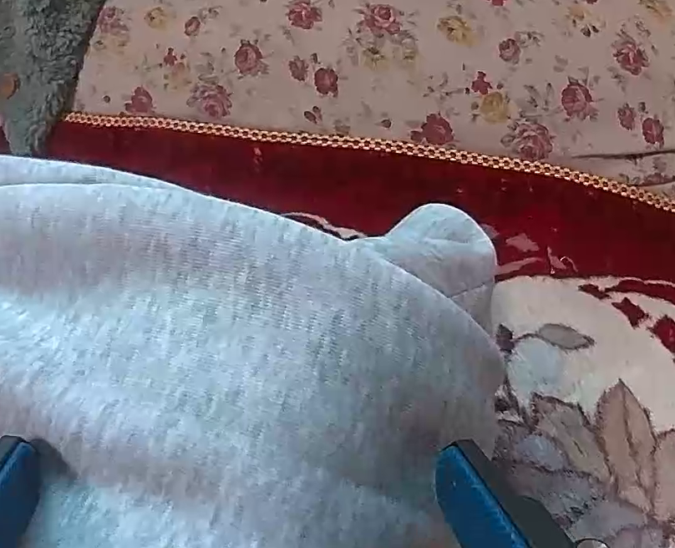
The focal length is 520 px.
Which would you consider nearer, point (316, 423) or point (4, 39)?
point (316, 423)

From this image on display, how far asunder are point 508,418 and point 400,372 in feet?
0.395

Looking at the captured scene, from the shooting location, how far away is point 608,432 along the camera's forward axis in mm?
209

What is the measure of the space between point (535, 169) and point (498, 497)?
322 millimetres

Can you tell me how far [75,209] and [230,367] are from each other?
0.067 m

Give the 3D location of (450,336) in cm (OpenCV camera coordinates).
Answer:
(3.0, 1.6, 13.4)

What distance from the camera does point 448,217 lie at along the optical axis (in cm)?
17.9

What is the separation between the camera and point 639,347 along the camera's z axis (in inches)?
10.08

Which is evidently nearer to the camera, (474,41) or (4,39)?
(474,41)

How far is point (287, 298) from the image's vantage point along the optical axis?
0.412ft

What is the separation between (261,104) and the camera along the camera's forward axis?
403mm

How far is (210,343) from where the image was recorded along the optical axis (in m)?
0.117

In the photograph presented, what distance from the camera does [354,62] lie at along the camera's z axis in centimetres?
37.5

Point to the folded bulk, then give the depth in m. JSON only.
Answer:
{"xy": [159, 355], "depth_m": 0.114}

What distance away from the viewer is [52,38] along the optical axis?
0.394 meters

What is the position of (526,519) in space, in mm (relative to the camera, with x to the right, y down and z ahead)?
(37, 44, 83)

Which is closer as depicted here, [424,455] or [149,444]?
[149,444]

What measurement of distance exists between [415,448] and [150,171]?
0.382m
